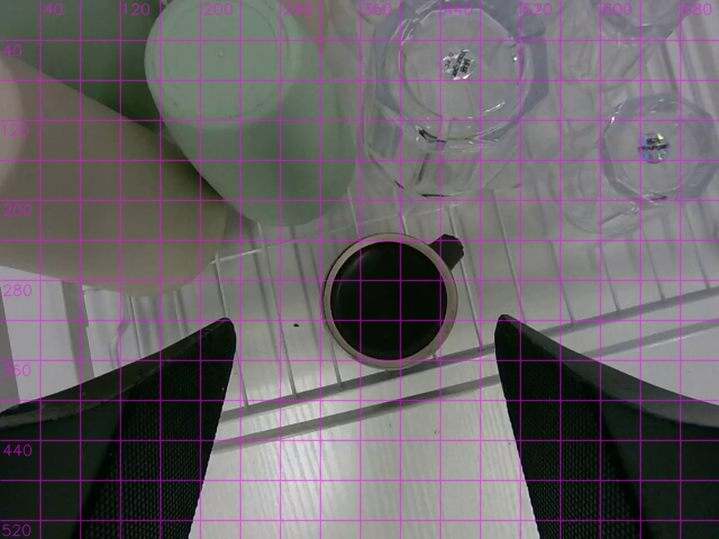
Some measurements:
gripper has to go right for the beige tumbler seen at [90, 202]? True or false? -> False
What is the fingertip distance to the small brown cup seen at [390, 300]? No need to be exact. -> Distance is 2 cm.
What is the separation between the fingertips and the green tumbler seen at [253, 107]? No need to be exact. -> I estimate 8 cm.
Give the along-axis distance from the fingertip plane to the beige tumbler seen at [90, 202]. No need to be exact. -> Still 3 cm.
